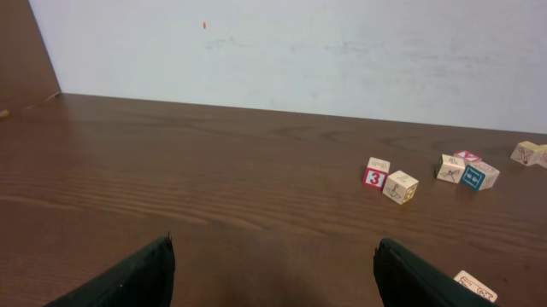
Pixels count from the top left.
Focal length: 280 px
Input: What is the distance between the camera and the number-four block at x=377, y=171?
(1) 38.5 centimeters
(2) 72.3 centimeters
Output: 1
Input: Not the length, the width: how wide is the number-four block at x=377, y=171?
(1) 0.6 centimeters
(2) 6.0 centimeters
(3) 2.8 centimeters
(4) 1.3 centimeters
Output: 3
